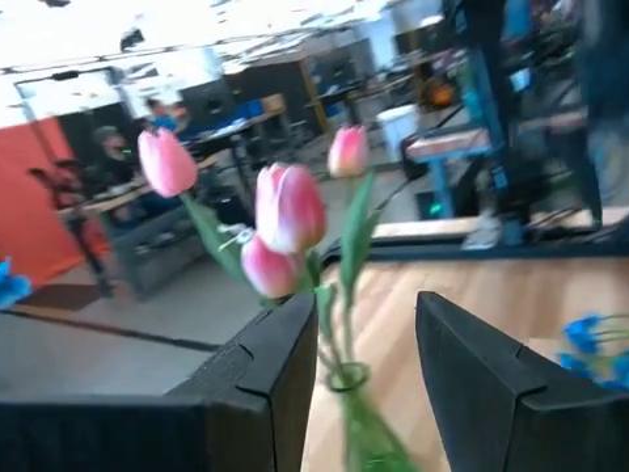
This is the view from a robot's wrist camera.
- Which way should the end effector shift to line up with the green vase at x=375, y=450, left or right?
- right
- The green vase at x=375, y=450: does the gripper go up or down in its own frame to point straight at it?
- down
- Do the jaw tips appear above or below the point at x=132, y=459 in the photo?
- above
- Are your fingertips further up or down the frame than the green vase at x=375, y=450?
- up
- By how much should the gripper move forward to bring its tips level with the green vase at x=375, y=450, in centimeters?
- around 17.1 centimeters
